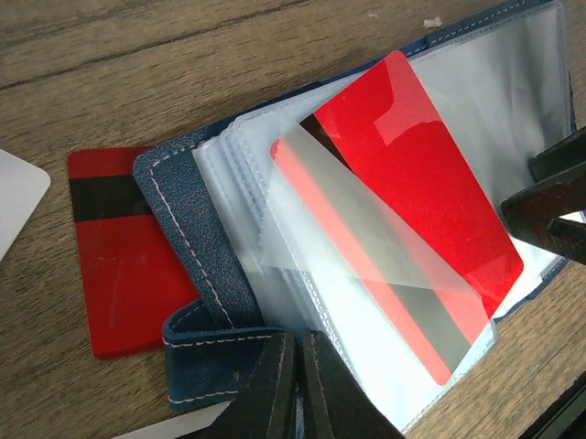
(1) To set a sponge in the opposite half of the image from the red card near (135, 279), should the robot put it in the left or right half?
Solution: Right.
(2) If columns are counted from the image's right edge, is the white VIP card near (25, 183)'s column number minus the red card near (135, 279)'s positive or negative?
Solution: Positive.
(3) If the picture were flipped upside down, would the red card near (135, 279) be below the white VIP card near (25, 183)?
Solution: No.
(4) Which way should the white VIP card near (25, 183) slide to reach the nearer side edge of the photo, right or left?
Solution: Left.
(5) If the gripper ignored the item closer to the image's bottom edge, which of the red card near (135, 279) or the white VIP card near (25, 183) would it pick?
Solution: The white VIP card.
